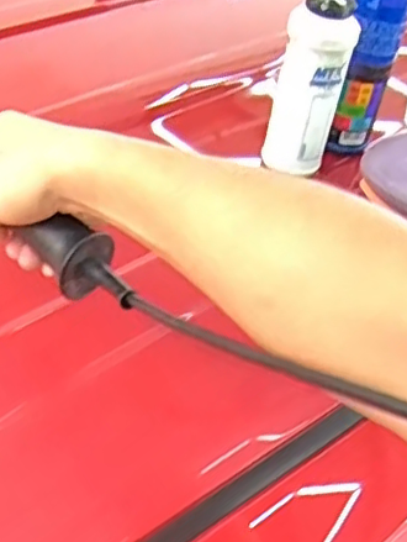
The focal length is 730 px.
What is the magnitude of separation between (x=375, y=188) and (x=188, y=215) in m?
0.343

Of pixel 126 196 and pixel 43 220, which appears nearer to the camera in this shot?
pixel 126 196

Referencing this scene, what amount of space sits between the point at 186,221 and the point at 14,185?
0.423 feet

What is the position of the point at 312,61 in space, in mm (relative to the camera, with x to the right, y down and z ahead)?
(96, -182, 679)

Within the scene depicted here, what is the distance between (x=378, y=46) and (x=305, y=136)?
0.343ft

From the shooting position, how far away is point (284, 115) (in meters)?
0.729

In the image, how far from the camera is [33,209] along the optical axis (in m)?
0.452

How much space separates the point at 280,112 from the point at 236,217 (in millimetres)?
399

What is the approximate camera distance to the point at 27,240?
49.2cm

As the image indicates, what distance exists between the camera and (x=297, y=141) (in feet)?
2.391

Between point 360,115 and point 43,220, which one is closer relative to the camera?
point 43,220

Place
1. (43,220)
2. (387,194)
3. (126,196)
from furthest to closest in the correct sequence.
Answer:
(387,194), (43,220), (126,196)

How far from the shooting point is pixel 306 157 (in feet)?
2.416

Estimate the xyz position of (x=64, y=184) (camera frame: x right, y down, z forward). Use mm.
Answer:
(-81, -49, 436)

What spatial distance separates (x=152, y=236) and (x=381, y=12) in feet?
1.370

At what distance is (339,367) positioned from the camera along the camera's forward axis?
329mm

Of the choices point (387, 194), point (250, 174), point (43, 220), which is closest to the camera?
point (250, 174)

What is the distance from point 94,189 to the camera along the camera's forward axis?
0.425m

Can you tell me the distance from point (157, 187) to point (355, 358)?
0.465 feet

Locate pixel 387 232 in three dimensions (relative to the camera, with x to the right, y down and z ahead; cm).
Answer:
(8.2, -1.6, 32.9)

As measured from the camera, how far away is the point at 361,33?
70.1cm

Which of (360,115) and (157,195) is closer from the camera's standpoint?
(157,195)

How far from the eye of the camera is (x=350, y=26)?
0.671 metres
